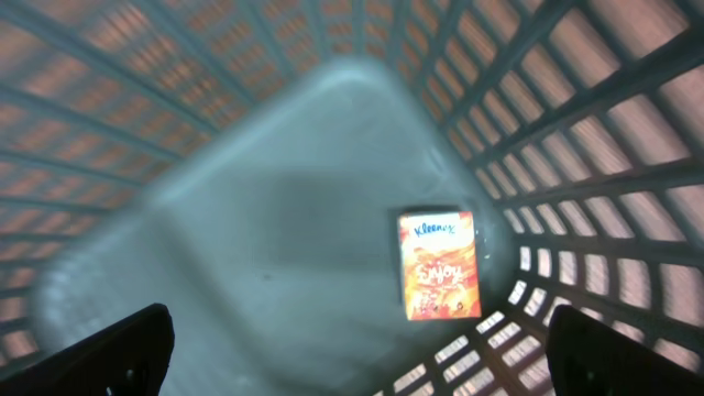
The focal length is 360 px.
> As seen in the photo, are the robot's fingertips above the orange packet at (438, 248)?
No
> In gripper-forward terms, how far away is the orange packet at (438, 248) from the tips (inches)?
5.5 inches
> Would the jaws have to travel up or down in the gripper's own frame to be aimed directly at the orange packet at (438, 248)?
Down
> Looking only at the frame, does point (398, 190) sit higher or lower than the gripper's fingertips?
Higher
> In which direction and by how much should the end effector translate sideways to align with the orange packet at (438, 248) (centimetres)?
Right by 6.0 centimetres
